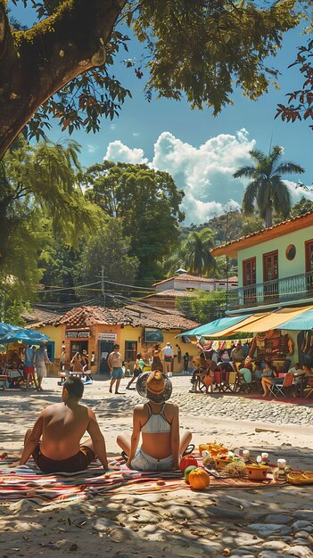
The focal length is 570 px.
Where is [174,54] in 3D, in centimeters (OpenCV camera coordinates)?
(26, -330, 838)

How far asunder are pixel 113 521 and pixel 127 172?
51.0 m

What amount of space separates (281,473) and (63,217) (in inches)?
490

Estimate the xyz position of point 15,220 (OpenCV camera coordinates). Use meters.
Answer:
(-4.24, -1.76, 17.12)

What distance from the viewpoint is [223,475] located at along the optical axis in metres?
5.63

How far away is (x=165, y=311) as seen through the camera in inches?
1805

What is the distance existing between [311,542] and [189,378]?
27.0 metres

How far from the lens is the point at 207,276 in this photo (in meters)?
63.7

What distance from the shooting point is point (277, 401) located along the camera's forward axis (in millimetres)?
16000

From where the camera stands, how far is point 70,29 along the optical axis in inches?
201

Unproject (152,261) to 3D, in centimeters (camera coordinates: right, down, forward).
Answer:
(-42, -165, 5403)

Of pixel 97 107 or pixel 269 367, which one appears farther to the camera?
pixel 269 367

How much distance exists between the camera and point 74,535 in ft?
12.6

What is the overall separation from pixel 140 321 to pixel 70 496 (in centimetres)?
3432

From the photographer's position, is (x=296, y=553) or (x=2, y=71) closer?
(x=296, y=553)

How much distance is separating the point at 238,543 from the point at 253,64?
21.8 feet

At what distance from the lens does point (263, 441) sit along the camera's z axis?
911 centimetres

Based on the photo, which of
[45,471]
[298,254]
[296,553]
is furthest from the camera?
[298,254]

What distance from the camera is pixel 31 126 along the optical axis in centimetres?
842

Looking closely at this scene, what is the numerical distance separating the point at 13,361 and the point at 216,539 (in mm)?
19041

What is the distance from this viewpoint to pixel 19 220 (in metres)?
17.2

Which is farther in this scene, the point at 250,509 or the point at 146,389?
the point at 146,389

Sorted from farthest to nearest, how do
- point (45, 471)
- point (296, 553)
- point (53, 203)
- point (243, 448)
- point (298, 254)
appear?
point (298, 254)
point (53, 203)
point (243, 448)
point (45, 471)
point (296, 553)
